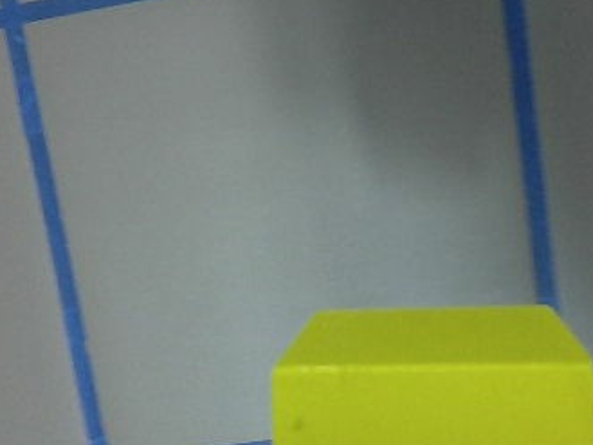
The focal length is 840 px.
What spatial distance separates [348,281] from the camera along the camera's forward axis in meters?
0.414

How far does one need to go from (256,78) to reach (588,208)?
0.559 feet

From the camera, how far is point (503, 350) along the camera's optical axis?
13.4 centimetres

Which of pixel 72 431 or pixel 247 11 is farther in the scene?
pixel 72 431

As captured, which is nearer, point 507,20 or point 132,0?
point 507,20

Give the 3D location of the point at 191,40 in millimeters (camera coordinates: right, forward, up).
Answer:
(-50, 403, 87)

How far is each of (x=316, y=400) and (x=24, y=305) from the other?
34.1 cm

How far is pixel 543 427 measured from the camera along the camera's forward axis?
0.126 m

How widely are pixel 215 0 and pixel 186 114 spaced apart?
0.184 feet

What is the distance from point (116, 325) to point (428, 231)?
16.6cm

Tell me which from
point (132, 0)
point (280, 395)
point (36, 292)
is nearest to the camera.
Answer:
point (280, 395)

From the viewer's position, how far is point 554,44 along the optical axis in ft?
1.241

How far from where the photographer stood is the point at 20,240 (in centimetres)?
43.5

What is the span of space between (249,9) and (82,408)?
0.728 feet

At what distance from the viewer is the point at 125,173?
420 millimetres

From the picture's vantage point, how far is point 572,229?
392 millimetres

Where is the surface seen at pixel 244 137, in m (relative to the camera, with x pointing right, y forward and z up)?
(-0.025, 0.408, 0.041)

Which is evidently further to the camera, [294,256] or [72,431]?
[72,431]

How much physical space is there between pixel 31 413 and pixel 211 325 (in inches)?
4.29

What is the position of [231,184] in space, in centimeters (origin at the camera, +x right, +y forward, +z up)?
(-3.2, 41.4, 1.9)

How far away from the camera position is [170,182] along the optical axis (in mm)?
418

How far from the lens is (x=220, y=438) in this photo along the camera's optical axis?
439 millimetres

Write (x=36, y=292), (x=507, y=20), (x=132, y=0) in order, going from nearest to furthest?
(x=507, y=20), (x=132, y=0), (x=36, y=292)
